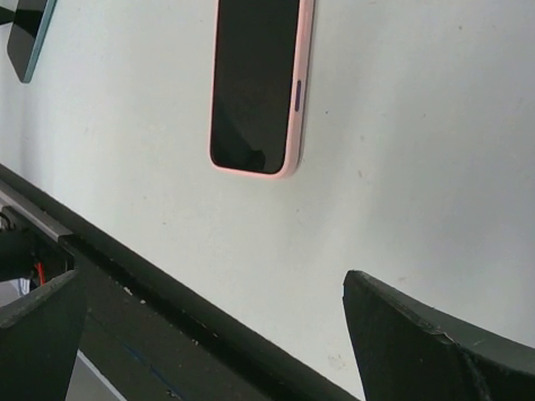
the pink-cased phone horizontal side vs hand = Right
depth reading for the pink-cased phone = 26.5cm
